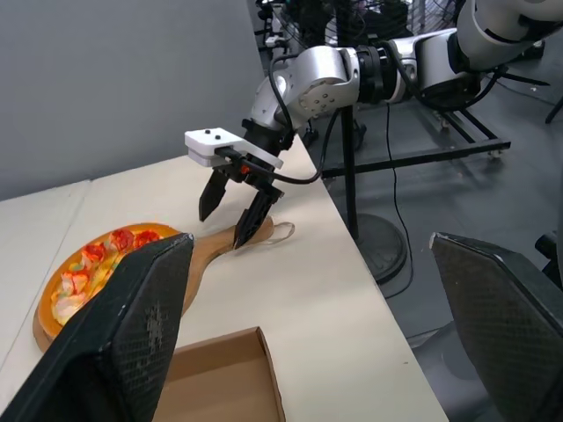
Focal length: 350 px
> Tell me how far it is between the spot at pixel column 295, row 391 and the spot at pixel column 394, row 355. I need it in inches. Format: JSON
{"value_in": 3.7}
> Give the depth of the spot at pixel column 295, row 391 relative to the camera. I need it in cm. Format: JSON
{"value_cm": 29.2}
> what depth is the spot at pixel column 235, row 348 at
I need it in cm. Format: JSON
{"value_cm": 30.0}
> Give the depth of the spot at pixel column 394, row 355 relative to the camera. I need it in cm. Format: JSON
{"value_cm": 30.9}
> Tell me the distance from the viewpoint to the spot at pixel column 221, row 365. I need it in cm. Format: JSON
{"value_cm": 30.9}
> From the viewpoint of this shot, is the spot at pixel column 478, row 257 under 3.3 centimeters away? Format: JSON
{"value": false}
